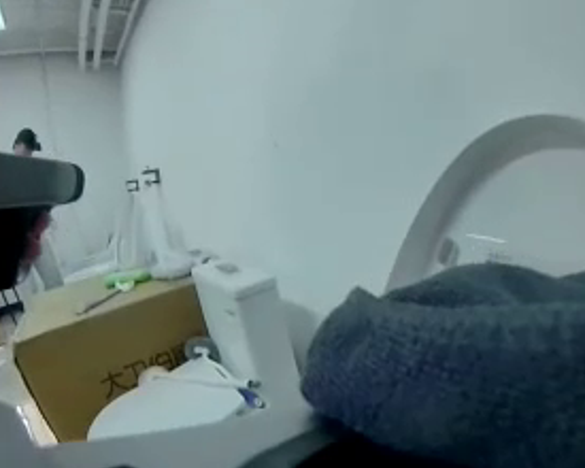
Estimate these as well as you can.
Operator: Can you tell how much farther the camera is from pixel [481, 90] than from the lid seen at [549, 207]?
[a] 0.202 metres [b] 0.095 metres
Robot: b
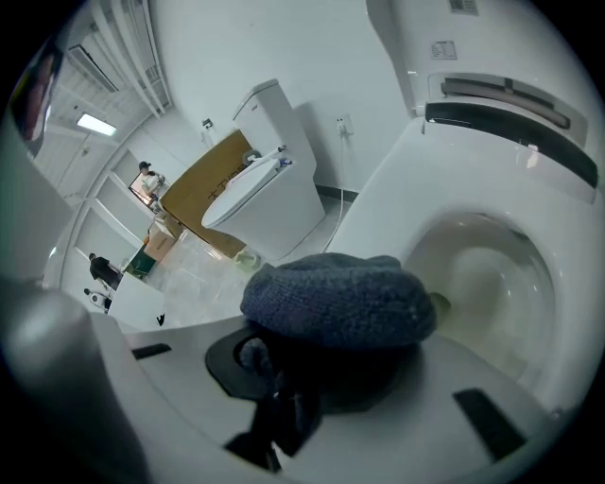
Operator: Can you tell how much farther the camera is from pixel [188, 292] than from pixel [275, 240]?
[a] 0.140 metres [b] 0.296 metres [c] 0.627 metres
Robot: b
